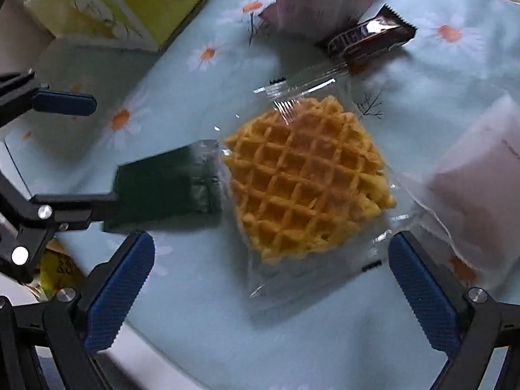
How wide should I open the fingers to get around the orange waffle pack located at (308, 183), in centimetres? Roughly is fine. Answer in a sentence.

The width of the orange waffle pack located at (308, 183) is 8cm.

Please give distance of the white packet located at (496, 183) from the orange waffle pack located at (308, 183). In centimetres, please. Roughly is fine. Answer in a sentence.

Taking depth into account, the white packet located at (496, 183) and the orange waffle pack located at (308, 183) are 10cm apart.

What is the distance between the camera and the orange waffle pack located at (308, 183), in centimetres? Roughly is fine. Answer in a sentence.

Along the camera's viewing axis, the orange waffle pack located at (308, 183) is 14cm out.

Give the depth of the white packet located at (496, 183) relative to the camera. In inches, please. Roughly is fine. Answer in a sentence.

In this image, the depth of the white packet located at (496, 183) is roughly 4in.

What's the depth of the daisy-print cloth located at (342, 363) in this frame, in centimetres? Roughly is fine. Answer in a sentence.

The daisy-print cloth located at (342, 363) appears at a camera distance of 11cm.

